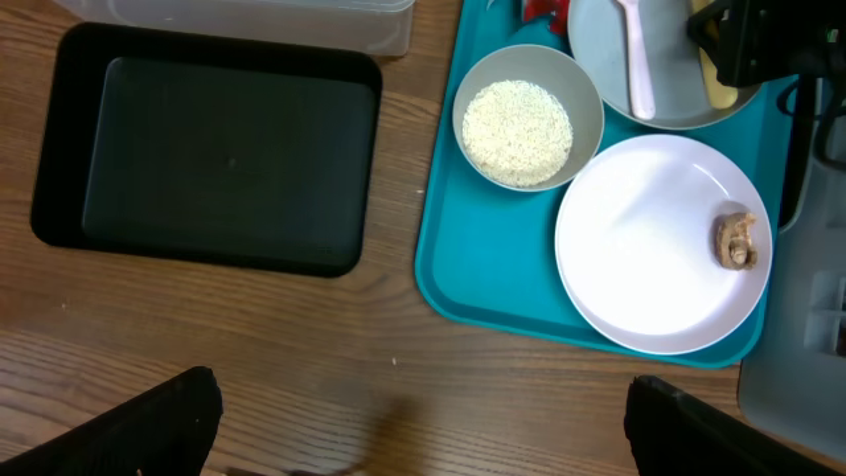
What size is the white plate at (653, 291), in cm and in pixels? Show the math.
True span ≈ 18.6 cm
Edges: (663, 135), (663, 353)
Apparent span = 353 − 135 = 218 px
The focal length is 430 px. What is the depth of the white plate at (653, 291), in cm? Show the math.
Depth = focal length × true span / apparent span = 430 × 18.6 / 218 = 36.7 cm
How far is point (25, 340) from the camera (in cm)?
37.8
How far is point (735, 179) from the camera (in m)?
0.369
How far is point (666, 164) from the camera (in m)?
0.378
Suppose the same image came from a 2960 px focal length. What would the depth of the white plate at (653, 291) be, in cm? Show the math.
Depth = focal length × true span / apparent span = 2960 × 18.6 / 218 = 252.6 cm
